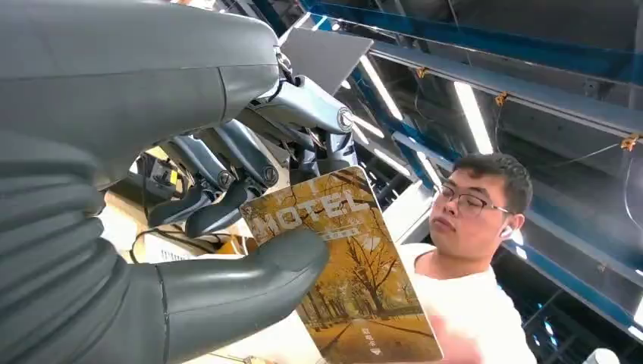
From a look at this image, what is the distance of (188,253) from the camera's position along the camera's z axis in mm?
616

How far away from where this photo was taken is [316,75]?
0.594m

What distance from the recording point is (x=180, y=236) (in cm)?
63.4
